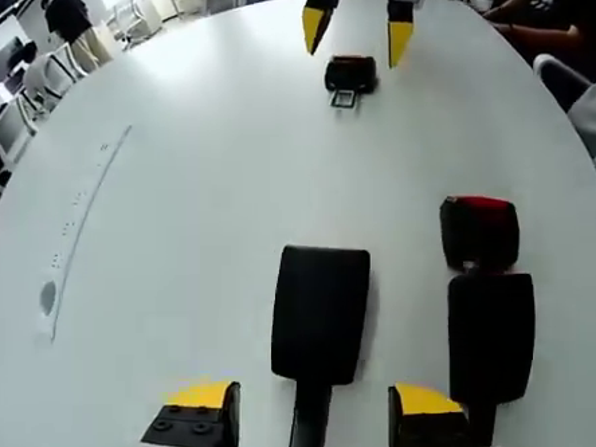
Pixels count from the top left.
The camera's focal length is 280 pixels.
### Compute the depth of the point at (105, 291) in camera coordinates. (in mm) No need to be exact. Write numbers in words.
two hundred seven millimetres

### What depth does the camera see the point at (285, 100) at? (in mm) No need to be exact. Write numbers in words.
two hundred seventy-five millimetres

### Estimate the true distance between the point at (105, 291) and the point at (321, 318). (in mm) No need to be exact. Write numbers in words.
one hundred ninety-eight millimetres

### Is the point at (206, 110) located more distant from the camera compared to the point at (321, 318)?
yes

